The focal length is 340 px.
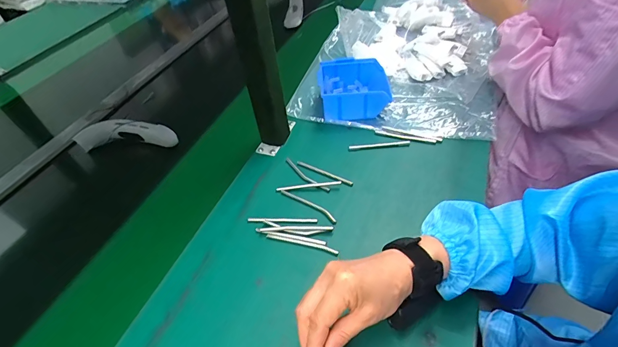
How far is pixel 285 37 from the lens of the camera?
39.74 inches

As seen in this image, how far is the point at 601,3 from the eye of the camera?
0.479 metres

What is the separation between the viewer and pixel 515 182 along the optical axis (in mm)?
700

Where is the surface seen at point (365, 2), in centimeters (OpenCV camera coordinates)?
(19.5, -58.5, 115.2)

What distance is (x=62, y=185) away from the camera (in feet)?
5.115

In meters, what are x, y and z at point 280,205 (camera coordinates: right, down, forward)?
(-0.046, 0.050, 0.532)

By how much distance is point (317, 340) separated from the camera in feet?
0.972

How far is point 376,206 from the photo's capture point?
513 mm

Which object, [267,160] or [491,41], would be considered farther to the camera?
[491,41]

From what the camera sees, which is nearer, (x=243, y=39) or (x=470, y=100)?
(x=243, y=39)

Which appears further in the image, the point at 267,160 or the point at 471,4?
the point at 471,4

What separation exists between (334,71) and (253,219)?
14.65 inches

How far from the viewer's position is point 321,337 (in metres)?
0.297

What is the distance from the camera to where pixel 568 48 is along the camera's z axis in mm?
531

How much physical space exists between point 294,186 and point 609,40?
507mm

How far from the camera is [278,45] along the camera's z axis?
40.35 inches

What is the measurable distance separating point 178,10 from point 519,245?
2209 millimetres

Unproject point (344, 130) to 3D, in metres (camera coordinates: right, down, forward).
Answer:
(0.069, -0.083, 0.642)

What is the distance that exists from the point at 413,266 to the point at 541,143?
53.4 centimetres

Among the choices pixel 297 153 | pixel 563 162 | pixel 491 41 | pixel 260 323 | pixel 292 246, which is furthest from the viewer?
pixel 491 41

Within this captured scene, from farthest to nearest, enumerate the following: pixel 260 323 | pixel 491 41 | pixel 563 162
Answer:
1. pixel 491 41
2. pixel 563 162
3. pixel 260 323

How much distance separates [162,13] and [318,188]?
78.69 inches

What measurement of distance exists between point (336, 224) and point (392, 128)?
9.26 inches
